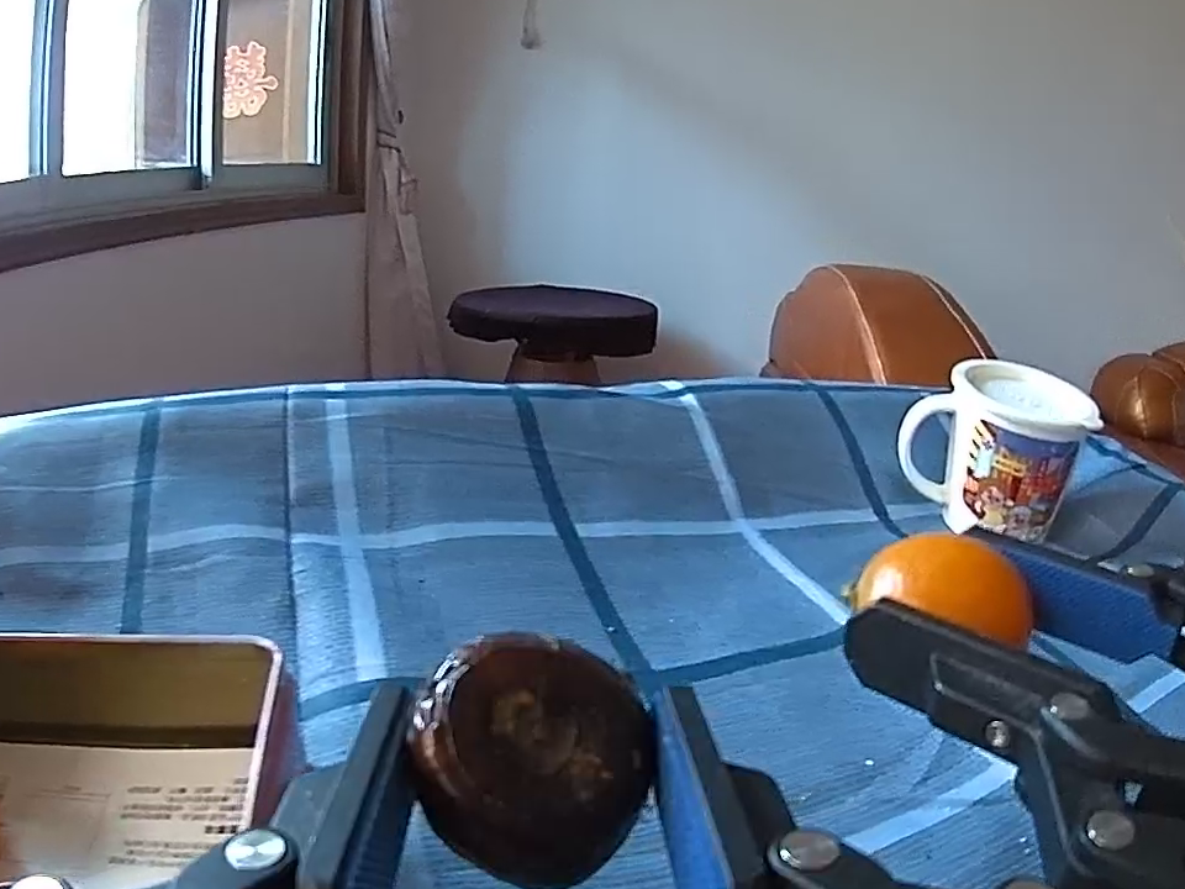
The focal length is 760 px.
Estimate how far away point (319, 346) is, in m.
2.125
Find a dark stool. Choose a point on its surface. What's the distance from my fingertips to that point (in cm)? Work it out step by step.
Where the fingertips would meet: at (530, 712), depth ≈ 13.1 cm
Dark stool: at (551, 325), depth ≈ 201.6 cm
Forward = object depth − fingertip depth = 201.6 − 13.1 = 188.5 cm
Right of the fingertips ≈ 5.2 cm
Down from the fingertips ≈ -55.3 cm
Total distance = √(forward² + right² + down²) = √(188.5² + 5.2² + (-55.3)²) = 196.5 cm
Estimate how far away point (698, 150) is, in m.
2.192
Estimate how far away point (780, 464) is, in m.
0.433
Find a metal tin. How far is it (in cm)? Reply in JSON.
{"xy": [88, 659], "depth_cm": 21.0}
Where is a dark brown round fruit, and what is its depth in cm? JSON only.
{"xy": [531, 758], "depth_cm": 10.3}
